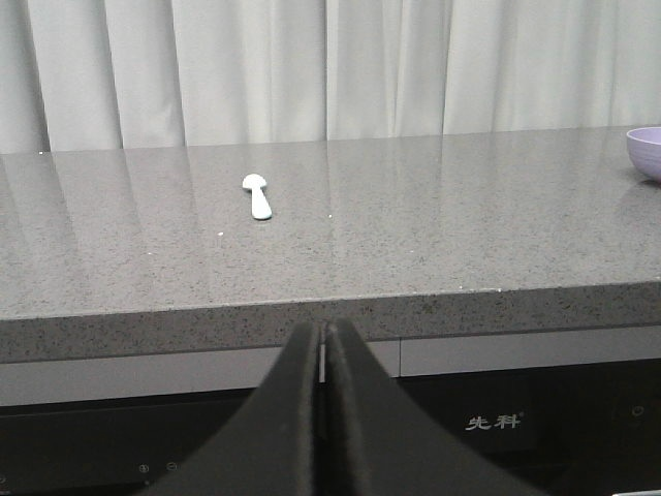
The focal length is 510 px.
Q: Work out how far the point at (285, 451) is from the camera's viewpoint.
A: In this image, the depth of the point at (285, 451) is roughly 6.8 centimetres.
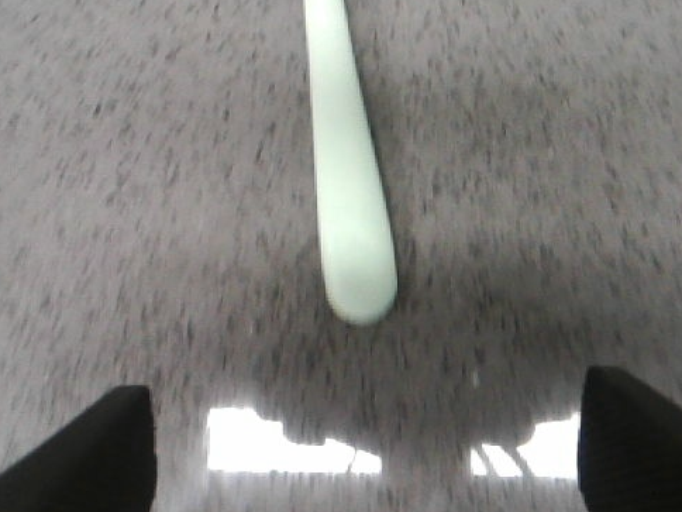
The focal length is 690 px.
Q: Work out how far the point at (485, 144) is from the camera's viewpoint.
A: In this image, the depth of the point at (485, 144) is roughly 21.5 centimetres.
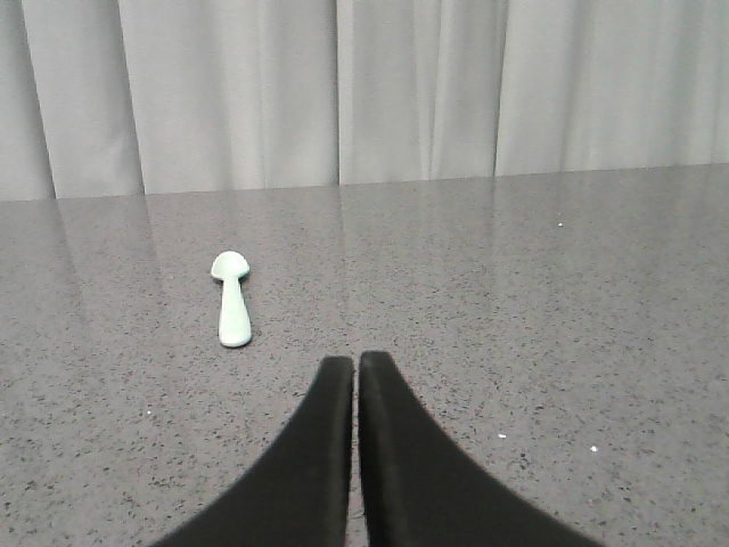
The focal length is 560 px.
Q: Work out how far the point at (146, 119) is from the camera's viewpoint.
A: In this image, the depth of the point at (146, 119) is roughly 75.7 centimetres.
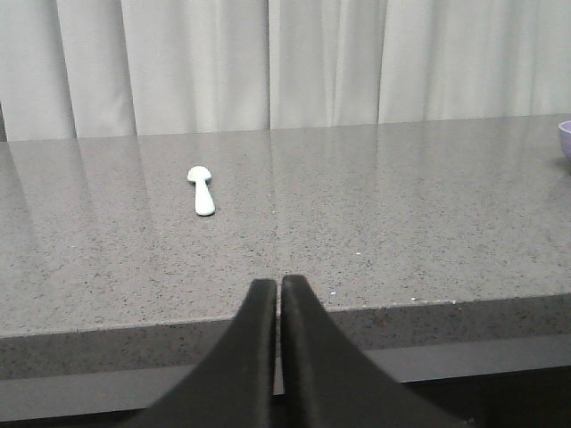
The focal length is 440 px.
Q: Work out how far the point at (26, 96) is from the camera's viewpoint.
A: In this image, the depth of the point at (26, 96) is roughly 86.4 centimetres.
